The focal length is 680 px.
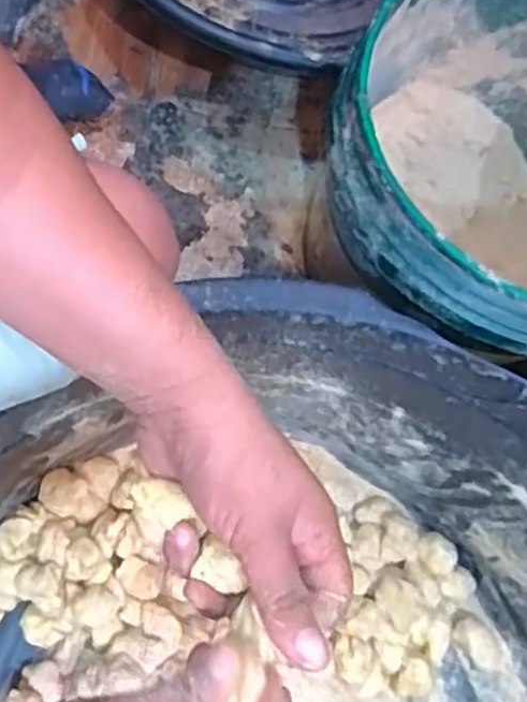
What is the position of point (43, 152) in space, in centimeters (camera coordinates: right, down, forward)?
(-9.4, -8.4, 27.0)

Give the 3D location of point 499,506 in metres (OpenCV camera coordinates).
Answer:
(0.170, 0.110, 0.615)

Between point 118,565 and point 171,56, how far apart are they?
564 mm

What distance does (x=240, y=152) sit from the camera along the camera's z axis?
77.8 centimetres

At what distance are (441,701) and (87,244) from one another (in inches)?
22.90

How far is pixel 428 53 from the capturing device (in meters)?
0.604

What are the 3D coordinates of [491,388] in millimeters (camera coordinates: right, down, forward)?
(139, 17, 501)

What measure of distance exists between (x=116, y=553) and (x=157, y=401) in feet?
1.228

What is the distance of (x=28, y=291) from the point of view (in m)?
0.283

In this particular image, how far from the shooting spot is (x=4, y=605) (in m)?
0.629

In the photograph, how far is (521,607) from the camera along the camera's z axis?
682mm

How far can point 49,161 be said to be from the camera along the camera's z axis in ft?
0.891

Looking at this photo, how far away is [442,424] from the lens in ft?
1.868

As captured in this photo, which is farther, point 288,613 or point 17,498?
point 17,498

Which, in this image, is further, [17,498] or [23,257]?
[17,498]

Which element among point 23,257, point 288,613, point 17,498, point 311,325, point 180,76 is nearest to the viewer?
point 23,257

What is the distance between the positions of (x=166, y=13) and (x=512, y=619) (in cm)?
62.5

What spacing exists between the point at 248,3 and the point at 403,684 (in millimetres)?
717

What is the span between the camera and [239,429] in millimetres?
315

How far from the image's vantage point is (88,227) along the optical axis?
0.926ft

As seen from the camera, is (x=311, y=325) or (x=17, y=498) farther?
(x=17, y=498)

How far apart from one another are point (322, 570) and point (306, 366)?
222 millimetres

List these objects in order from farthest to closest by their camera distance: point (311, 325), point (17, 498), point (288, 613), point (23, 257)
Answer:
1. point (17, 498)
2. point (311, 325)
3. point (288, 613)
4. point (23, 257)
